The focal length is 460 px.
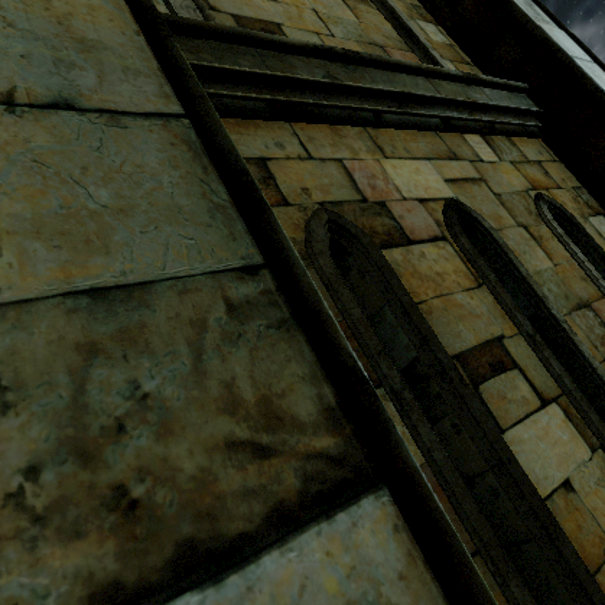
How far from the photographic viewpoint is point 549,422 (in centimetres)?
192

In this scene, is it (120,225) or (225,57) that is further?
(225,57)

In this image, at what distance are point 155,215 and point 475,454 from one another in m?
1.42

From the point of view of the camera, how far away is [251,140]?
2.31m

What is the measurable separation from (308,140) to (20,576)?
2256mm

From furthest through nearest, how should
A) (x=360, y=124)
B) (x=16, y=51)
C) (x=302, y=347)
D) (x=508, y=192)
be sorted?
(x=508, y=192) > (x=360, y=124) > (x=16, y=51) > (x=302, y=347)

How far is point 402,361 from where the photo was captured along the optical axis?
1981mm

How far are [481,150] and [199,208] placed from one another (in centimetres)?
276

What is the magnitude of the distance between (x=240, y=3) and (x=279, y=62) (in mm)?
905

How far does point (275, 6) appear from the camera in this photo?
10.8 feet

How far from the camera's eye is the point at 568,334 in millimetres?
2310

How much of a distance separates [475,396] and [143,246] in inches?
54.9

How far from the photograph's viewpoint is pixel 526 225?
2884 mm

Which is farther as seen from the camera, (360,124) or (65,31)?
(360,124)

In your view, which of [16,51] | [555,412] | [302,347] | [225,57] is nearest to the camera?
[302,347]

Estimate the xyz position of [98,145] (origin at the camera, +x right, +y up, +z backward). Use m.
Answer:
(-0.47, 0.37, -1.16)

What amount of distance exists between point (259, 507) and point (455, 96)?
3.28 m

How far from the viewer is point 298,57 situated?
266 cm

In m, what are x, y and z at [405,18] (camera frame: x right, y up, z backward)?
(0.92, 2.49, -4.10)

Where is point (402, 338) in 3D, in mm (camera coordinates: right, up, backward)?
(435, -158, -1956)

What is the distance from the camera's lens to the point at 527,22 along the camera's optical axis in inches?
148

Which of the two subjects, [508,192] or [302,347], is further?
[508,192]

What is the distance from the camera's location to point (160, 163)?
3.95ft
